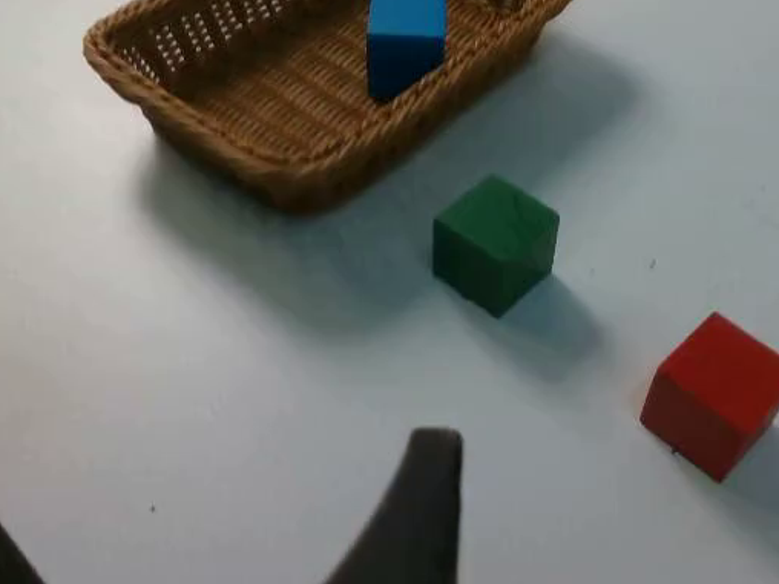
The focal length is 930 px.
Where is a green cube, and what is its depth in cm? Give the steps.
Pixel: (494, 242)
Endpoints: (457, 292), (529, 195)
Size in the image = sqrt((529 - 457)^2 + (292 - 195)^2) = 121 px
Actual size ≈ 6.8 cm
Depth = focal length * actual size / size in the image = 930 * 6.8 / 121 = 52.3 cm
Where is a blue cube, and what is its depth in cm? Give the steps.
Pixel: (405, 36)
Endpoints: (367, 43), (445, 43)
Size in the image = 445 - 367 = 78 px
Actual size ≈ 4.9 cm
Depth = focal length * actual size / size in the image = 930 * 4.9 / 78 = 58.4 cm
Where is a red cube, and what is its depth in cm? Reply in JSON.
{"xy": [718, 391], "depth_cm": 43.4}
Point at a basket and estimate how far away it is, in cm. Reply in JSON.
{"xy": [304, 158], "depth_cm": 49.9}
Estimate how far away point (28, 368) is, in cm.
48.8
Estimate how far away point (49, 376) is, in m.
0.485
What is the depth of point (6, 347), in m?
0.496
